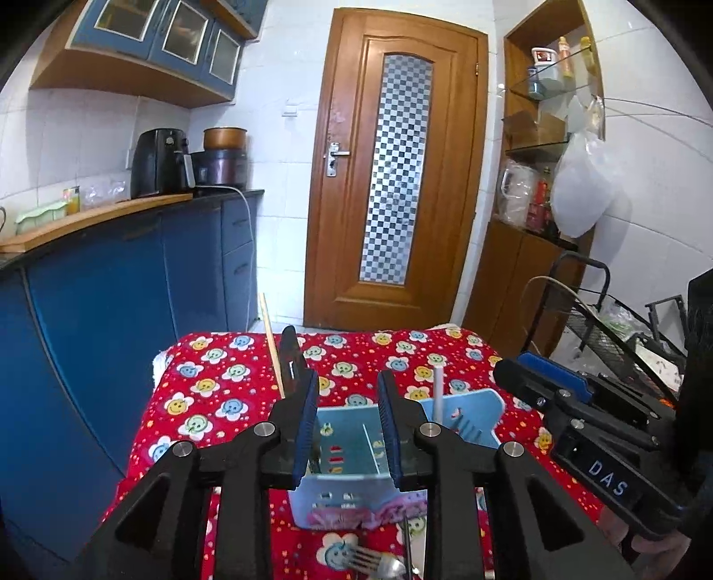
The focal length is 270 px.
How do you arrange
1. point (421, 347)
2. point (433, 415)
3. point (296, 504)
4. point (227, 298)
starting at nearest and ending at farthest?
point (296, 504) → point (433, 415) → point (421, 347) → point (227, 298)

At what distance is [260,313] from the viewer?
167.2cm

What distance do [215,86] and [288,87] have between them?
0.39 m

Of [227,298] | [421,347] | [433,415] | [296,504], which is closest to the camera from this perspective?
[296,504]

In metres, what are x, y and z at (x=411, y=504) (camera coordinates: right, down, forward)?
(0.049, 0.161, 0.178)

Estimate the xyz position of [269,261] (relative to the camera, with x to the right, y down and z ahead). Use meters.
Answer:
(-0.460, -0.251, 1.501)

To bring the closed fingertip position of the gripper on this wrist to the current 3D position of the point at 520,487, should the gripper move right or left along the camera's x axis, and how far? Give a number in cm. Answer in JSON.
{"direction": "right", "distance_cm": 4.4}

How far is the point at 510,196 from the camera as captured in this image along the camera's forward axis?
1.02 m

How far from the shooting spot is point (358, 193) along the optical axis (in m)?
1.30

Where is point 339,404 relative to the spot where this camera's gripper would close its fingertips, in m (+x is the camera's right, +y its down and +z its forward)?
(-0.014, 0.092, 0.208)

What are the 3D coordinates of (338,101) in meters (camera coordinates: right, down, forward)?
(-0.058, -1.012, 1.098)

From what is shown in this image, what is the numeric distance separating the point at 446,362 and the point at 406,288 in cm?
109.1

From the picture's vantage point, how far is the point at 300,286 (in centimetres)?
156.0

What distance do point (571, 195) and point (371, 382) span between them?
0.64 m

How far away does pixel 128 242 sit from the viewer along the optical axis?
0.51 m

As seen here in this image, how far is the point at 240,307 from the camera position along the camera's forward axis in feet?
4.49

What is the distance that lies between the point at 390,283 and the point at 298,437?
146.2cm

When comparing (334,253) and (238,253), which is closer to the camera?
(238,253)

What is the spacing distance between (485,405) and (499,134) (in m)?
1.42

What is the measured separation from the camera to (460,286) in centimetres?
148.8

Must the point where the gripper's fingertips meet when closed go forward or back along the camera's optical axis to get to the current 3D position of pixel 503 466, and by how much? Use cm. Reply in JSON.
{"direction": "back", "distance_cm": 7.2}

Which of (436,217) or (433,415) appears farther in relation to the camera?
(436,217)

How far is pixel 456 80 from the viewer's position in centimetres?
100.1

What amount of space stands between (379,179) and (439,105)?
0.54m

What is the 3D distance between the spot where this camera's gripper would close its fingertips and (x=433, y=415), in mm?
124

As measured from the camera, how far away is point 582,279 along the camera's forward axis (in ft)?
1.85
